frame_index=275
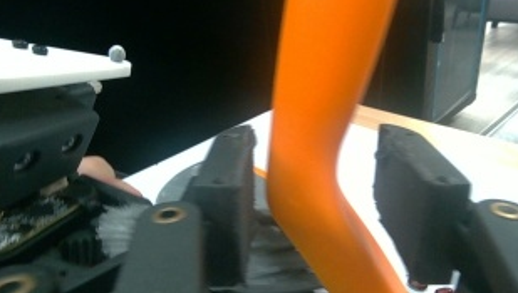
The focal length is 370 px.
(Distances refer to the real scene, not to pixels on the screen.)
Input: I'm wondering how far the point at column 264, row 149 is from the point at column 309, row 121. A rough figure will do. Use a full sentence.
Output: The point at column 309, row 121 and the point at column 264, row 149 are 43cm apart.
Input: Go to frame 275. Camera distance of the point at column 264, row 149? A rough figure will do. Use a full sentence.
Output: The scene depth at the point at column 264, row 149 is 51cm.
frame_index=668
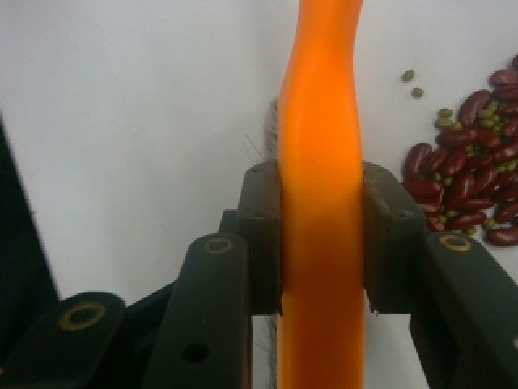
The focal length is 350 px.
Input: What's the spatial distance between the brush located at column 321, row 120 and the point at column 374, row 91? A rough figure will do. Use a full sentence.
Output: The vector from the brush located at column 321, row 120 to the point at column 374, row 91 has a length of 10cm.
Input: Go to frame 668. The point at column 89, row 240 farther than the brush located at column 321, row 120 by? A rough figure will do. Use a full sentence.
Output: From the camera, the point at column 89, row 240 is more distant than the brush located at column 321, row 120 by 11cm.
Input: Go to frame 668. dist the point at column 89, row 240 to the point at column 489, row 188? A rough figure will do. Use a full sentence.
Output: The straight-line distance between the point at column 89, row 240 and the point at column 489, row 188 is 19cm.
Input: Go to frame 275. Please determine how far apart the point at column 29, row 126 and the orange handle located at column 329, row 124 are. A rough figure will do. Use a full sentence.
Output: The real-world distance between the point at column 29, row 126 and the orange handle located at column 329, row 124 is approximately 9cm.
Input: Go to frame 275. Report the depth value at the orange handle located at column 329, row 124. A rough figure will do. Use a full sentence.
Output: Measured from the camera, the orange handle located at column 329, row 124 is 8cm away.
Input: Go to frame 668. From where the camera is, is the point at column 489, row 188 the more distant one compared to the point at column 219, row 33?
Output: no
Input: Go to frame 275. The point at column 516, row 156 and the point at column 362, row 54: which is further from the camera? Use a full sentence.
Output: When the point at column 516, row 156 and the point at column 362, row 54 are compared by camera distance, the farther is the point at column 516, row 156.
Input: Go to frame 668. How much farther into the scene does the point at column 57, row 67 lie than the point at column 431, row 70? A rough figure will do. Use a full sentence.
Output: The range offset of the point at column 57, row 67 beyond the point at column 431, row 70 is 4cm.
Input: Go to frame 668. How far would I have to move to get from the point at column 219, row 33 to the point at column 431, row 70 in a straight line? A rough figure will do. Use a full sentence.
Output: The segment joining the point at column 219, row 33 and the point at column 431, row 70 has a length of 10cm.
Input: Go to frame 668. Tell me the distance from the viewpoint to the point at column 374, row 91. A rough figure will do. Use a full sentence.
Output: Measured from the camera, the point at column 374, row 91 is 16cm away.
